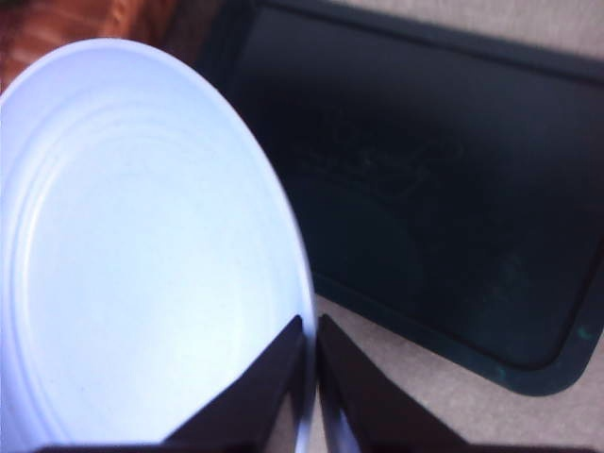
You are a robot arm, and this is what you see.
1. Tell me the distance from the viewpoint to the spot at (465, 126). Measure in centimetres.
22.4 centimetres
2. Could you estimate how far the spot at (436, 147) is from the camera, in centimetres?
22.8 centimetres
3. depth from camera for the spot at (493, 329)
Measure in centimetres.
21.0 centimetres
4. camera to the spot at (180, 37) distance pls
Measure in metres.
0.297 metres
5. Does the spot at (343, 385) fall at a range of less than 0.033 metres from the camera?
no
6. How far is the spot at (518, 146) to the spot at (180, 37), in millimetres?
230 millimetres
